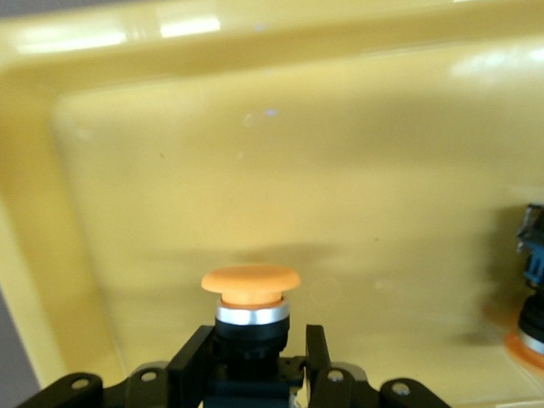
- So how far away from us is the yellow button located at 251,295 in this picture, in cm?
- The camera is 14 centimeters from the yellow button located at 251,295.
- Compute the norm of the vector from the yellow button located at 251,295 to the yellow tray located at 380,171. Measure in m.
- About 0.08 meters.
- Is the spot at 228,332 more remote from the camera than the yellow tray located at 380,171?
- No.
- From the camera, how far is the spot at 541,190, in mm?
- Around 172 millimeters.
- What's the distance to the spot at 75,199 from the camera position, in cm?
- Estimated at 18 centimeters.
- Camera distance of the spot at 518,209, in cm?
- 17 centimeters, roughly.
